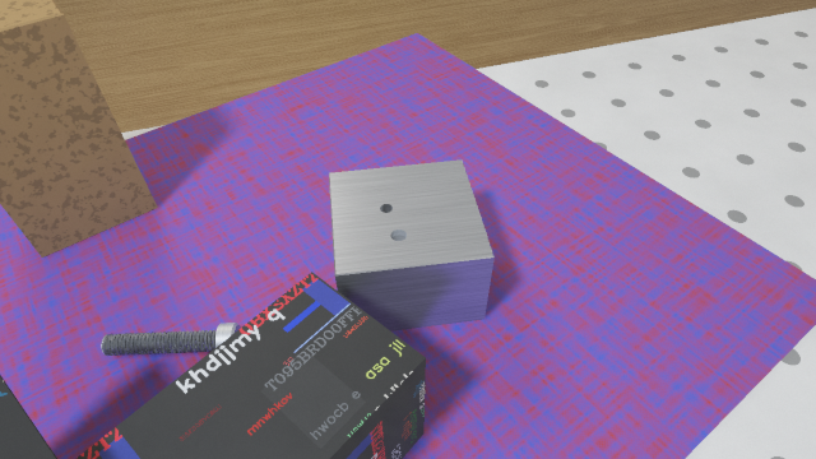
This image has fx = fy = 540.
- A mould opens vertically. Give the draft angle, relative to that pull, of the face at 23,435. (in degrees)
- 61 degrees
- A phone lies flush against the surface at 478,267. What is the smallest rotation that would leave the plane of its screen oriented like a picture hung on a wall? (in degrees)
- 0 degrees
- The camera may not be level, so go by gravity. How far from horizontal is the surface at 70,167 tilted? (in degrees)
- 90 degrees
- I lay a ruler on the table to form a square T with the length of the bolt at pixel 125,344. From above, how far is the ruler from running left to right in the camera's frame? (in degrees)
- 89 degrees
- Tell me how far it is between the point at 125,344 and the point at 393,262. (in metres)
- 0.12 m
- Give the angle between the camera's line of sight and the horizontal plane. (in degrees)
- 47 degrees
